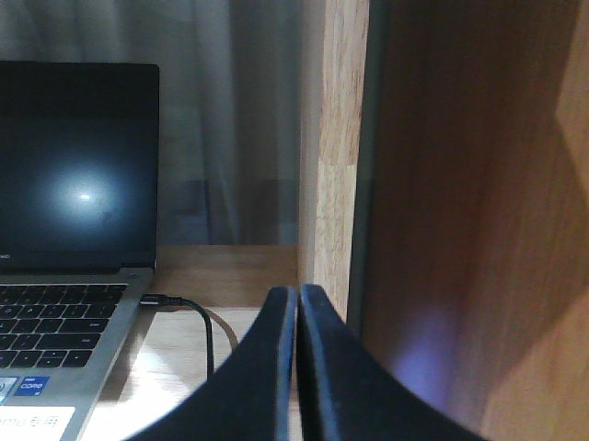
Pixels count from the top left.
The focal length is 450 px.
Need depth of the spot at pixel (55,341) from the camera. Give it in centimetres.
36.3 cm
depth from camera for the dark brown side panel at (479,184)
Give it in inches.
14.1 in
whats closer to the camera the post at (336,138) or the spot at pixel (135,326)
the post at (336,138)
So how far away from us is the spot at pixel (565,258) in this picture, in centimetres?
26.8 cm
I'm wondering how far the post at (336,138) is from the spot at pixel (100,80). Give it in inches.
13.3 in
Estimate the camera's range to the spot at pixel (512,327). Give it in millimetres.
323 mm
